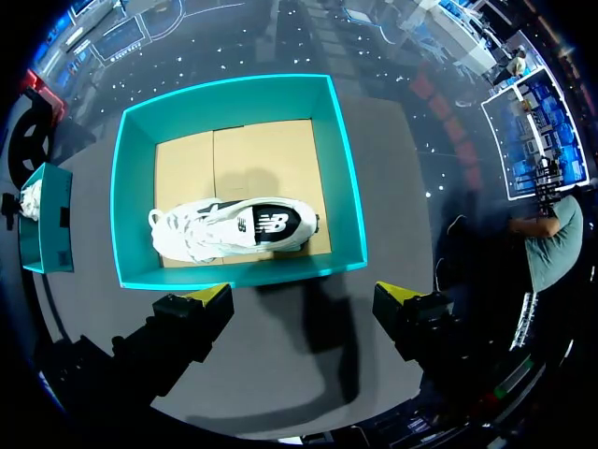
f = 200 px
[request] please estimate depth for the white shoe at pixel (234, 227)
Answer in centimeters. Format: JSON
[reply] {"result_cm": 26.2}
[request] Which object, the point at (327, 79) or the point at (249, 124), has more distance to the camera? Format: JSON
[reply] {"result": "point at (249, 124)"}
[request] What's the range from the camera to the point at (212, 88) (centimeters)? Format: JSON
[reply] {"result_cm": 24.3}
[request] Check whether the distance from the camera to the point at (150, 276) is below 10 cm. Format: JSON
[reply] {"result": false}
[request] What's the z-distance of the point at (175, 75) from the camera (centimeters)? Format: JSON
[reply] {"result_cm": 35.8}
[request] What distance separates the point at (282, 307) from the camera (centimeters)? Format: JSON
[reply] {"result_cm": 36.0}
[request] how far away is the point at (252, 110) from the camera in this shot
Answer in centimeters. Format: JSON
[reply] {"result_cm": 32.9}
